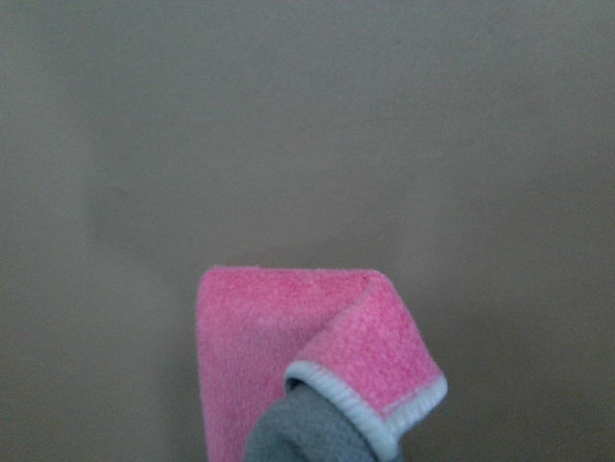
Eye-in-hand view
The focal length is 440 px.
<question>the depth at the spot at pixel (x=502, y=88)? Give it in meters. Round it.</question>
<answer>Looks like 0.18 metres.</answer>
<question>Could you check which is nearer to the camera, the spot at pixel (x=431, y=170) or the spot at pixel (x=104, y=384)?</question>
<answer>Should be the spot at pixel (x=431, y=170).</answer>
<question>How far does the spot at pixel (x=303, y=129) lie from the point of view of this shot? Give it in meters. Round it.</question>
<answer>It's about 0.19 metres away.</answer>
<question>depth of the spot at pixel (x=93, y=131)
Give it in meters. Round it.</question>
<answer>Its depth is about 0.19 metres.</answer>
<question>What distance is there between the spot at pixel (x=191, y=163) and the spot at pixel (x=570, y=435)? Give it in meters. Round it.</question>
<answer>Just about 0.22 metres.</answer>
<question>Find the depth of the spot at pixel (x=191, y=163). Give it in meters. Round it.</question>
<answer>The camera is 0.20 metres from the spot at pixel (x=191, y=163).</answer>
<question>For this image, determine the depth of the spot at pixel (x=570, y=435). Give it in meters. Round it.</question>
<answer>0.22 metres, roughly.</answer>
